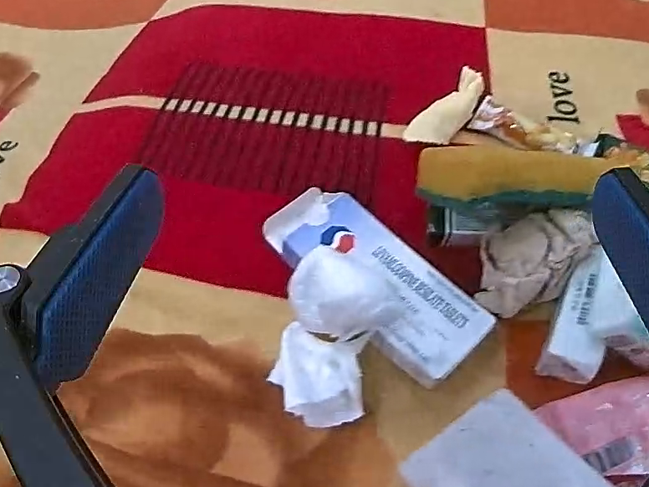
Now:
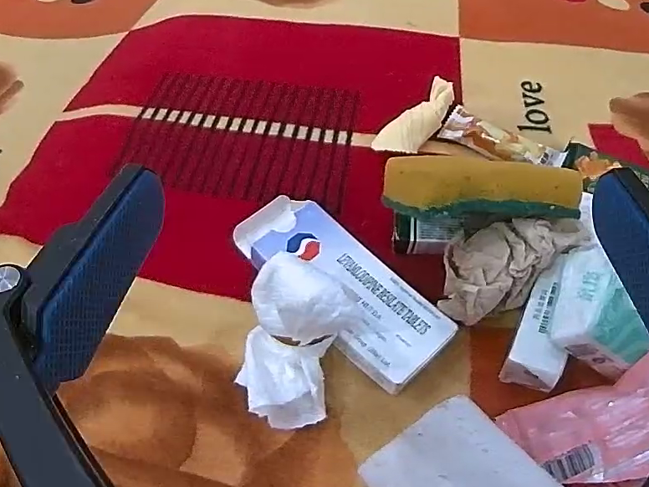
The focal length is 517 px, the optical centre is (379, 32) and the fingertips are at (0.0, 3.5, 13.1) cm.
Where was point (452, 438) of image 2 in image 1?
[493, 433]
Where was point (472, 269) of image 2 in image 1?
[510, 261]
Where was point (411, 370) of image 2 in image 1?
[448, 364]
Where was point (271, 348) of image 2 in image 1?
[307, 345]
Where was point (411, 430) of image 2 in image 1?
[453, 426]
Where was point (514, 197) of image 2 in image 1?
[549, 187]
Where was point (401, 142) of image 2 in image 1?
[432, 133]
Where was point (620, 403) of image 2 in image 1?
out of view
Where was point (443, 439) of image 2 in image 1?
[485, 434]
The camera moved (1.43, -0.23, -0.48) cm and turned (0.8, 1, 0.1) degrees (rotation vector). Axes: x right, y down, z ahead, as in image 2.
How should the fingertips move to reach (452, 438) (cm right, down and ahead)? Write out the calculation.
Same point in image 1: (493, 433)
Lens distortion: too large to triangulate
Depth ~ 15.4 cm
Right of the camera ~ 2.8 cm
Down from the camera ~ 15.9 cm
Offset = (right, down, depth) - fingertips = (2.8, 15.9, 15.4) - (0.0, 3.5, 13.1) = (2.8, 12.4, 2.3) cm
Would closing now pinch that exact spot? no
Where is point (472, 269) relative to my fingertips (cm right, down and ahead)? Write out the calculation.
Same point in image 1: (510, 261)
Lens distortion: too large to triangulate
Depth ~ 23.0 cm
Right of the camera ~ 4.5 cm
Down from the camera ~ 11.6 cm
Offset = (right, down, depth) - fingertips = (4.5, 11.6, 23.0) - (0.0, 3.5, 13.1) = (4.5, 8.1, 9.9) cm
Would closing now pinch that exact spot? no
